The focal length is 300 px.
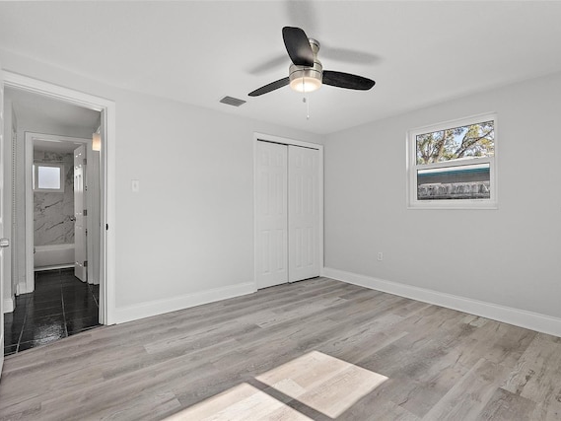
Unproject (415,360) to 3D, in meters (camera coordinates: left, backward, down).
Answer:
(-1.05, -2.30, 1.16)

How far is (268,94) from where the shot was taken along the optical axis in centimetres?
325

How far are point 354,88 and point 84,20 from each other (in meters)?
1.95

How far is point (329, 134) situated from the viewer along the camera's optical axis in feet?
16.2

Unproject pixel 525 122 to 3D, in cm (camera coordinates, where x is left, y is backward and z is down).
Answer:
(-241, -291, -86)

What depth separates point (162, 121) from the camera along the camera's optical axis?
3330 millimetres

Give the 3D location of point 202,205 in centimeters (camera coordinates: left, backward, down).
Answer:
(96, -366, -6)

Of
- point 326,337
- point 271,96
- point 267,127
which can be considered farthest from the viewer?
point 267,127

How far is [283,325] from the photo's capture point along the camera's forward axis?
2967 millimetres

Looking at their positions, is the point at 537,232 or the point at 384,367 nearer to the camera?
the point at 384,367

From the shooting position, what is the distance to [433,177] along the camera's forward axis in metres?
3.70

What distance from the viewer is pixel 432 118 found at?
11.9 ft

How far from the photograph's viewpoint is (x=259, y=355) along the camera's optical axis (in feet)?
7.82

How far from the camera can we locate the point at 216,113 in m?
3.77

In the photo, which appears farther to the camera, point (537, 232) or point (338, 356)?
point (537, 232)

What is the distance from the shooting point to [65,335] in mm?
2763

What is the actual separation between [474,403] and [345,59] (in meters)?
2.61

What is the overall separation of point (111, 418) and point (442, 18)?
3.16 metres

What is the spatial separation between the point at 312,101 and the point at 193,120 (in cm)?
143

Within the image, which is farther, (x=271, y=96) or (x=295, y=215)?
(x=295, y=215)

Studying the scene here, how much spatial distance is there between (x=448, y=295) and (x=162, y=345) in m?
3.13

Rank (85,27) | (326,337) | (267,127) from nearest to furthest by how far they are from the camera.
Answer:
(85,27), (326,337), (267,127)

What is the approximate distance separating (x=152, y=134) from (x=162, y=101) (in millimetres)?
407
